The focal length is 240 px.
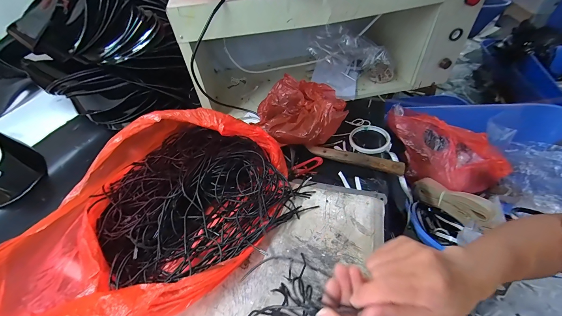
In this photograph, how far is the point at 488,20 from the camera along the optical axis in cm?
107.5

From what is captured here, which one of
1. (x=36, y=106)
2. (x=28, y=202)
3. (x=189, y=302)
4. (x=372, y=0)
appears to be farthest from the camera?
(x=36, y=106)

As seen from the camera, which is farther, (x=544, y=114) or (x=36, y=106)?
(x=544, y=114)

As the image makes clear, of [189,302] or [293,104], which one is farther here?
[293,104]

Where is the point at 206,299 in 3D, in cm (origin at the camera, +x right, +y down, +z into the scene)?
(-10.0, 19.0, 32.3)

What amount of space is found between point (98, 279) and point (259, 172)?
26.8cm

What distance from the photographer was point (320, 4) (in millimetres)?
480

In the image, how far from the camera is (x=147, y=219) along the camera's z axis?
360mm

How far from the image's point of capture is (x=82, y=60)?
0.537 meters

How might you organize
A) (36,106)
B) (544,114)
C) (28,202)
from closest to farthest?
(28,202), (36,106), (544,114)

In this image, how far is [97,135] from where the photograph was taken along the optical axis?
51.8cm

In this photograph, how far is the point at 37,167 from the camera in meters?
0.463

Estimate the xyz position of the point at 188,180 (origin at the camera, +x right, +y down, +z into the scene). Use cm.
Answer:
(-15.1, 3.6, 38.9)

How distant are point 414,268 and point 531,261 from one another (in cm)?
16.7

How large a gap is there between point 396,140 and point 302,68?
1.191ft

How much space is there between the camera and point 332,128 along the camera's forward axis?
48.0cm

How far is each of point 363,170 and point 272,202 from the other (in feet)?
0.667

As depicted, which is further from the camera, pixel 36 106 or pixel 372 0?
pixel 36 106

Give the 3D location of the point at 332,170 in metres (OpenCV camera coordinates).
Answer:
(0.106, 0.024, 0.488)

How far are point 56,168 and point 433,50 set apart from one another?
0.896 m

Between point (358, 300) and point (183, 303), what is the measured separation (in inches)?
8.14

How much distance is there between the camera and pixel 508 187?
0.662m

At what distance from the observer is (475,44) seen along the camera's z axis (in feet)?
6.425
